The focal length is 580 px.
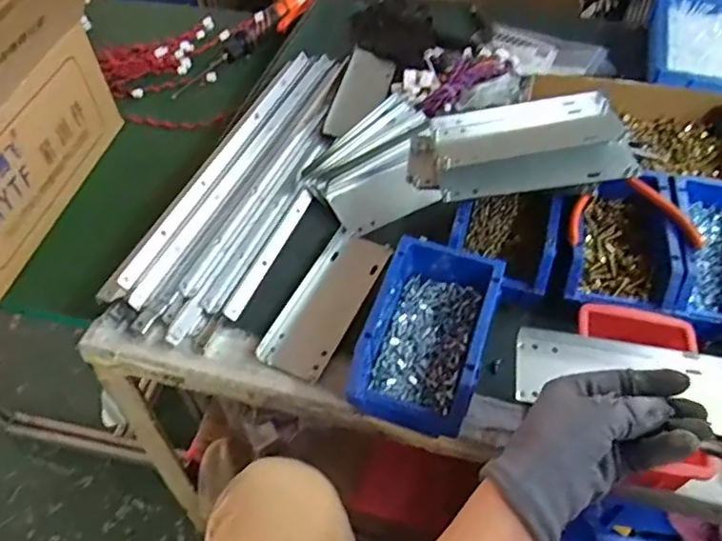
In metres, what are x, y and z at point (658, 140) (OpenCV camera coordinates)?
(0.371, -0.162, 0.723)

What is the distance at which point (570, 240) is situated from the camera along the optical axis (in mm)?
544

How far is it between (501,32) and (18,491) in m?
1.289

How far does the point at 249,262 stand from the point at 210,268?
0.040 metres

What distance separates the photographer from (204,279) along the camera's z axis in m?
0.582

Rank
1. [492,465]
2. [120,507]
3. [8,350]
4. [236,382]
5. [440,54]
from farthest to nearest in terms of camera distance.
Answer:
1. [8,350]
2. [120,507]
3. [440,54]
4. [236,382]
5. [492,465]

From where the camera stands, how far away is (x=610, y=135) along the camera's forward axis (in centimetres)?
55.6

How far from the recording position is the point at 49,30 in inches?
26.37

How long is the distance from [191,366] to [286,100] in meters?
0.404

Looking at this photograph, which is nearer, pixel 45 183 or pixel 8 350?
pixel 45 183

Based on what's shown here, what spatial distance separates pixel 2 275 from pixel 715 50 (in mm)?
946

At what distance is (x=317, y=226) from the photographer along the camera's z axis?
2.150 ft

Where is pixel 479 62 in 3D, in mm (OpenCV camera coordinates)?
(160, -281, 785)

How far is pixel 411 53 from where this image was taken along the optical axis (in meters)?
0.920

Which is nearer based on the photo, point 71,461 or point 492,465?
point 492,465

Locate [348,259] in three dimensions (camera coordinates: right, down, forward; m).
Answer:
(-0.014, -0.012, 0.619)

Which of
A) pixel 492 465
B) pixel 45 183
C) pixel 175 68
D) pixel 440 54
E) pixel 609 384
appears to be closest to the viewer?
pixel 492 465

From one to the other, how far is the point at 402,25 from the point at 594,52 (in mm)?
287

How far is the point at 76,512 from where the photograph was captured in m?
1.229

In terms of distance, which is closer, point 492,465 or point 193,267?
point 492,465

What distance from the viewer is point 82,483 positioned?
4.100ft

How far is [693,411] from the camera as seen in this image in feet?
1.262

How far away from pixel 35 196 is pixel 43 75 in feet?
0.470
